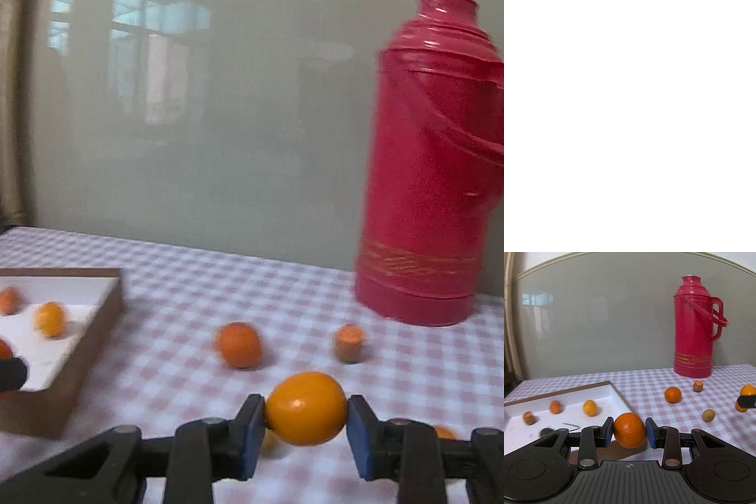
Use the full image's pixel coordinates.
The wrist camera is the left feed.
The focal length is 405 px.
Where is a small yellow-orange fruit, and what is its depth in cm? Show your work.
Location: (307, 408)
Edge pixels: (306, 372), (306, 446)
Apparent size = 446 − 372 = 74 px
Real size ≈ 2.6 cm
Depth = focal length × real size ÷ apparent size = 405 × 2.6 ÷ 74 = 14.2 cm
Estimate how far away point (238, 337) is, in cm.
32.8
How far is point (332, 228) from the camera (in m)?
0.57
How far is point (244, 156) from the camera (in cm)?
55.4
